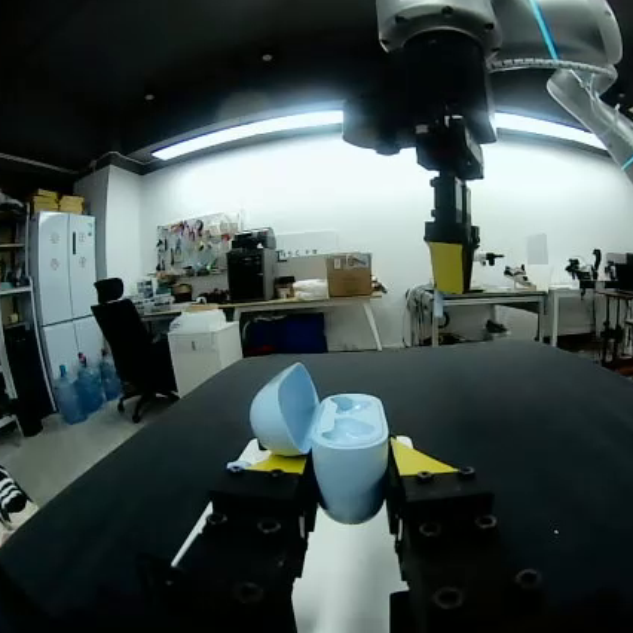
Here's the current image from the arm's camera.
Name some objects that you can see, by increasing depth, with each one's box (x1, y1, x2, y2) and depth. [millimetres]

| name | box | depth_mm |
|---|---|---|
| black office chair | [92, 278, 178, 423] | 1973 |
| white plastic bin | [168, 309, 242, 397] | 1981 |
| blue water bottle | [100, 349, 122, 401] | 2235 |
| cardboard box | [325, 253, 373, 297] | 2437 |
| black 3D printer | [227, 227, 278, 303] | 2525 |

